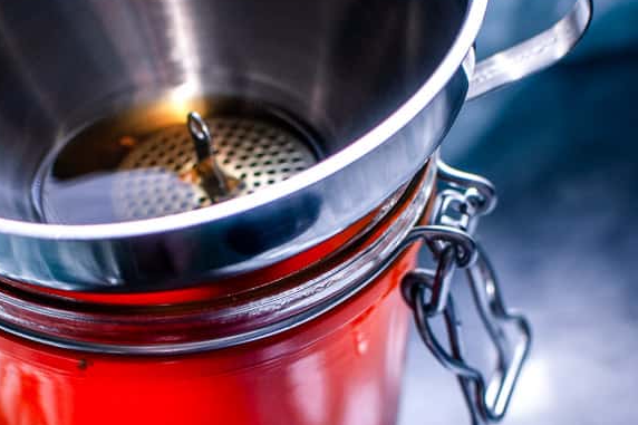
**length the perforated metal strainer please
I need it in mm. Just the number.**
45

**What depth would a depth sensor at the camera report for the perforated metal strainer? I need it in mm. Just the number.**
390

